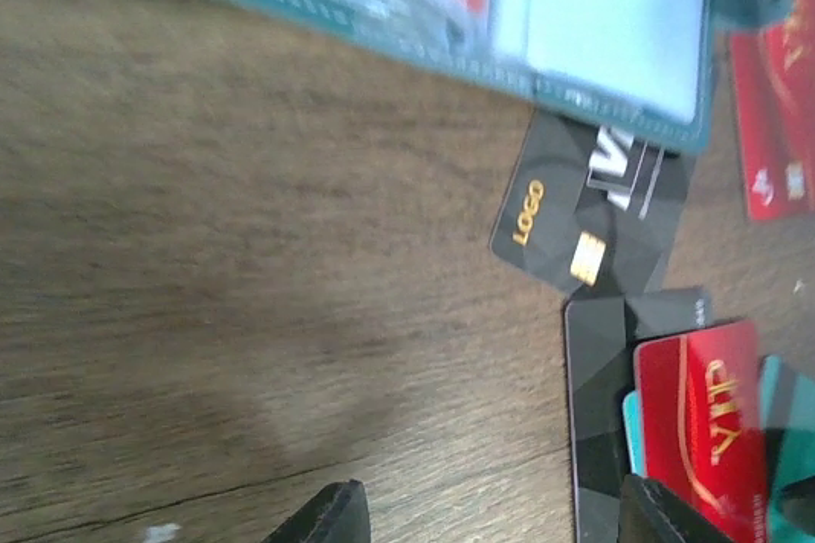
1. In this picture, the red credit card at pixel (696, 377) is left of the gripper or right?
right
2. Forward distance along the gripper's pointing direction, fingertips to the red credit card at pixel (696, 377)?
about 71 mm
